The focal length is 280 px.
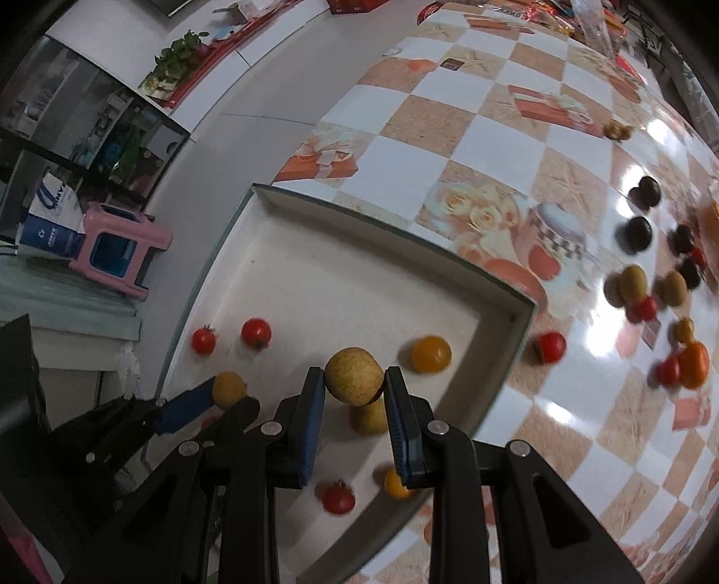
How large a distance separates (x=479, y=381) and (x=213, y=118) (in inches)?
69.59

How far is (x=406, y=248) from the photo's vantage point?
0.537 feet

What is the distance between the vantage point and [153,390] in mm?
1004

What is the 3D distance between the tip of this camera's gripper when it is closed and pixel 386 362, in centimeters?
4.5

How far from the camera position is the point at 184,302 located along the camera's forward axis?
3.283ft

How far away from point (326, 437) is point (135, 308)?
145.7cm

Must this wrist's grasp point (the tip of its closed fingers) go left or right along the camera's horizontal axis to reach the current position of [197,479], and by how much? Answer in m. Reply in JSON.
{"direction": "left", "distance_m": 0.041}

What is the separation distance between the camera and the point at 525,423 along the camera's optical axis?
140 mm

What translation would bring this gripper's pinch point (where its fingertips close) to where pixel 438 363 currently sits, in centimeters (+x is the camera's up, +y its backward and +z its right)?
(0.5, -1.7, 4.6)

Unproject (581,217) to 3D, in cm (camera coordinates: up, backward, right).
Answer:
(6.6, -14.5, 16.9)

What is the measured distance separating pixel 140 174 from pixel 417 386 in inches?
66.97

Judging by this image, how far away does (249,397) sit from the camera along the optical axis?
0.153m

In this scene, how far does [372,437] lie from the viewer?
163mm

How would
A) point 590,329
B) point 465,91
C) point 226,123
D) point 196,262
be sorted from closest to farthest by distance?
point 590,329
point 465,91
point 196,262
point 226,123

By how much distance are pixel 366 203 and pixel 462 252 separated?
0.079m

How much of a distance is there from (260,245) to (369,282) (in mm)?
99

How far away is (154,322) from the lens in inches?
41.36

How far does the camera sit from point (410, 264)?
6.94 inches

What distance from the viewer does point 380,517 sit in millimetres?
149

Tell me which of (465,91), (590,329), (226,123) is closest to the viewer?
(590,329)

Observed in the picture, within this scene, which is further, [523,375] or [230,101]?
[230,101]

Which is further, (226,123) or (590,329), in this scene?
(226,123)

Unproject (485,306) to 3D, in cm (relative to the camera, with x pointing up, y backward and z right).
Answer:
(0.0, -15.9, 8.3)

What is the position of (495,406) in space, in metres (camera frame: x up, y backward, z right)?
(-0.063, -0.149, 0.089)

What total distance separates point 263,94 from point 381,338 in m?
1.556

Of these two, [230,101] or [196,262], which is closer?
[196,262]

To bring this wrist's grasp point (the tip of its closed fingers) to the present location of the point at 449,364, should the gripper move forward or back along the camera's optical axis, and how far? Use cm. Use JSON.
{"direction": "forward", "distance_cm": 2.1}
